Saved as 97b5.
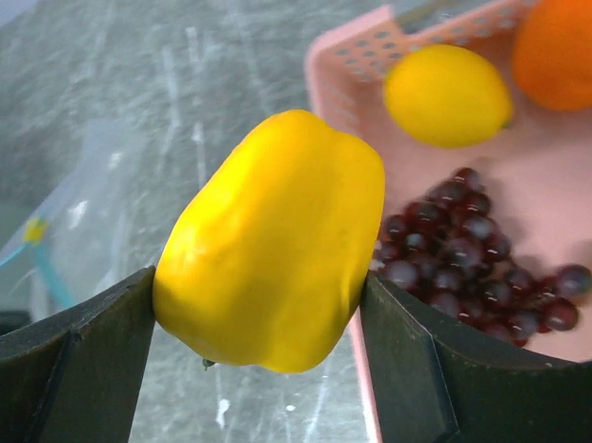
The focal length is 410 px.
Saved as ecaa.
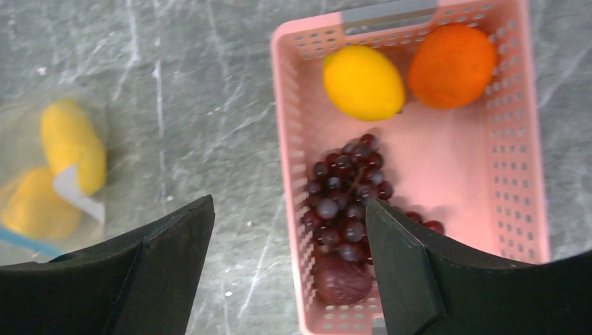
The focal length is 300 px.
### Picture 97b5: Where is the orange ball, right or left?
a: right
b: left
a

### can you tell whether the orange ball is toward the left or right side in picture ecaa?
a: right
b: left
a

